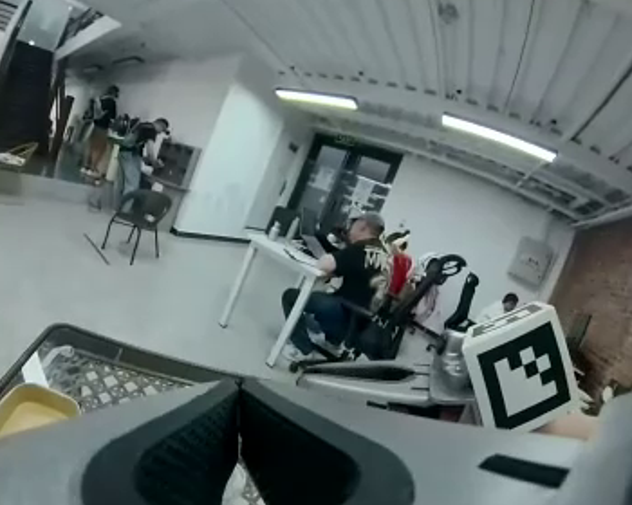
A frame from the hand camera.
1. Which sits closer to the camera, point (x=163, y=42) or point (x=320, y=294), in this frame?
point (x=320, y=294)
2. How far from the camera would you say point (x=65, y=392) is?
~1ft
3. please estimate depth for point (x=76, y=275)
~5ft
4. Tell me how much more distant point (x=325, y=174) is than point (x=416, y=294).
~10ft
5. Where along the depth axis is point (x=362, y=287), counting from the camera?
~6ft
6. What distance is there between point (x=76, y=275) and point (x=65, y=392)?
~6ft
